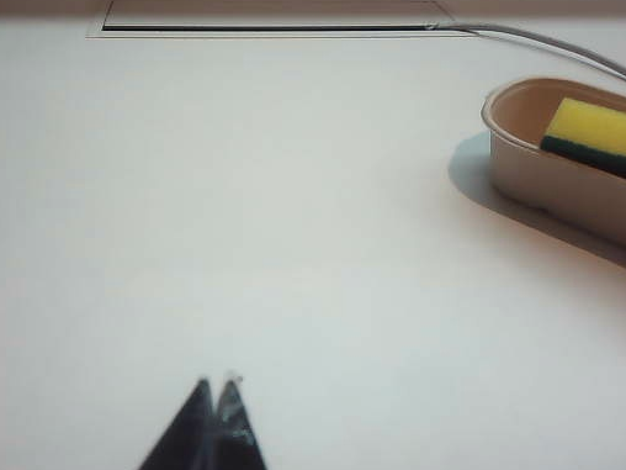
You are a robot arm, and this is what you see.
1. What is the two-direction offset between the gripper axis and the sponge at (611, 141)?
right by 18.7 cm and down by 4.7 cm
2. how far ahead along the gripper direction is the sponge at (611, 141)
20.9 cm
